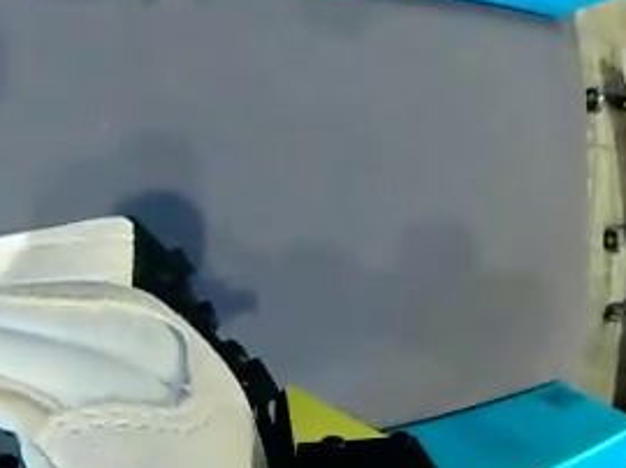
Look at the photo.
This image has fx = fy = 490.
From where the picture was taken, point x=397, y=272 is about 42 cm away.
The vector from point x=332, y=3 to point x=277, y=86 has a length of 9 cm.
A string stretched from point x=397, y=272 to point x=297, y=383 would measure 13 cm.
Looking through the camera, point x=360, y=300 is about 41 cm away.
From the viewpoint of this photo, point x=332, y=3 is 38 cm away.
Point x=177, y=161 appears at a camera distance of 35 cm.
